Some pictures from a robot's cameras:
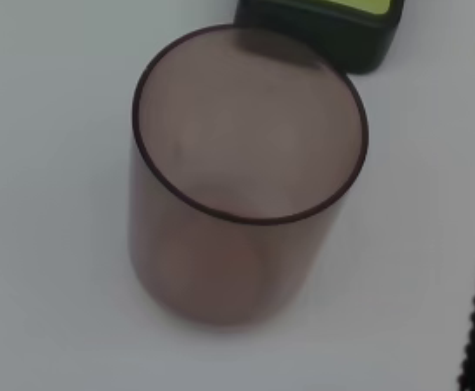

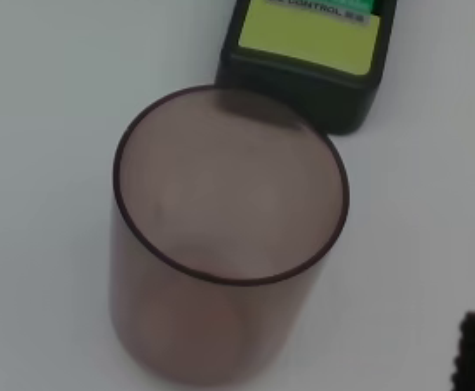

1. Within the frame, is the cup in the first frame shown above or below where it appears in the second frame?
above
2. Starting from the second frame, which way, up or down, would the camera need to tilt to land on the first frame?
down
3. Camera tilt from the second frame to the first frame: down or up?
down
